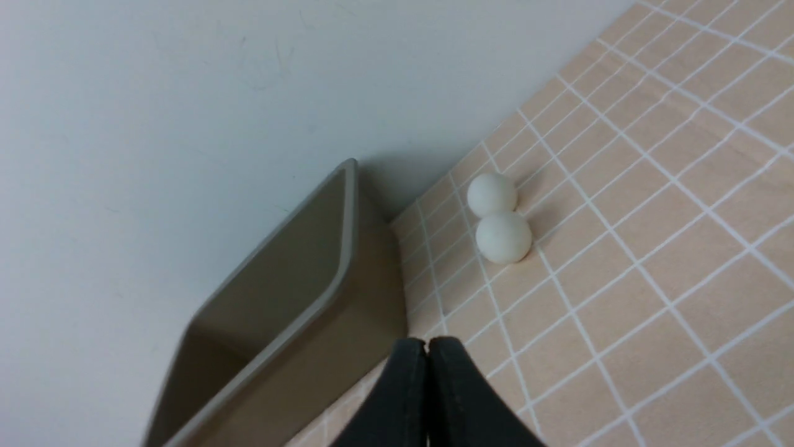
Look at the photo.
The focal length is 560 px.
### Measure the width of the matte white ball at pixel (503, 228) from the image. Answer in a sentence.
A gripper closing on the matte white ball at pixel (503, 228) needs an opening of about 3.9 cm.

### Camera distance of the matte white ball at pixel (503, 228)? Answer in a sentence.
The camera's distance to the matte white ball at pixel (503, 228) comes out to 39.4 cm.

